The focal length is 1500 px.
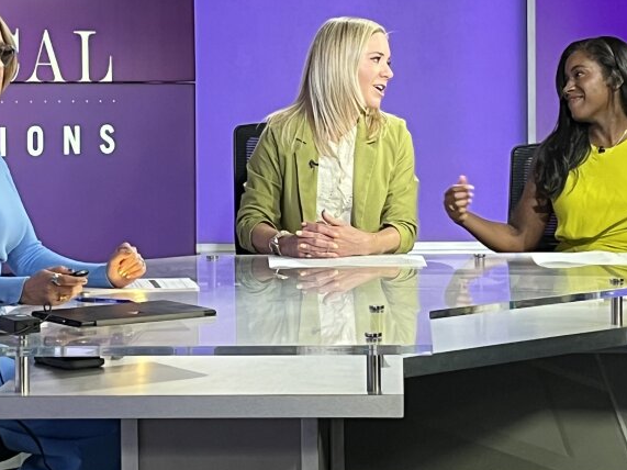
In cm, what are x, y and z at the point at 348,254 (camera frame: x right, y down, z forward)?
(9, 5, 372)

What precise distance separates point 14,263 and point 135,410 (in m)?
1.23

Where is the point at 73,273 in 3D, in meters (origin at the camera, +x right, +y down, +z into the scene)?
(-0.45, 0.07, 2.79)

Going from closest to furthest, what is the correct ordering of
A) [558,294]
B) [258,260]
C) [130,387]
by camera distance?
[130,387] → [558,294] → [258,260]

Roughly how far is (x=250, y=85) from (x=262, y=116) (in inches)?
4.9

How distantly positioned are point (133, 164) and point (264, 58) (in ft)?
2.22

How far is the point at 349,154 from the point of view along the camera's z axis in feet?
13.3

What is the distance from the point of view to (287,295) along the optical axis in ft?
9.71

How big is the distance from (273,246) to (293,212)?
0.22 meters

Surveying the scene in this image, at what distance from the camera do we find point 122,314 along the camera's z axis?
2655 millimetres

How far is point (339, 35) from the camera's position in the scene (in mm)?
4004

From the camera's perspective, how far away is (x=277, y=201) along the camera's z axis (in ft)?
13.3

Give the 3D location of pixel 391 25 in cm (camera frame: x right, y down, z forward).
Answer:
(28, -74, 531)

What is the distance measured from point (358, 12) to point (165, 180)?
936 millimetres

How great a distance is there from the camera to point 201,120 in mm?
5359

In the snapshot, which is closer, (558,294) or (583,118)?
(558,294)

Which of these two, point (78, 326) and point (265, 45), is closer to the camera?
point (78, 326)

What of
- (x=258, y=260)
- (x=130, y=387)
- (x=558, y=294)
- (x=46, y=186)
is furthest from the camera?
(x=46, y=186)

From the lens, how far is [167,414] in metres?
2.24

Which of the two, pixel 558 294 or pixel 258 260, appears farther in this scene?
pixel 258 260

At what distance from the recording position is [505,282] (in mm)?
3102

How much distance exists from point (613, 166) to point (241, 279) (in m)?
1.18

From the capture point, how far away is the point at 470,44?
17.4ft
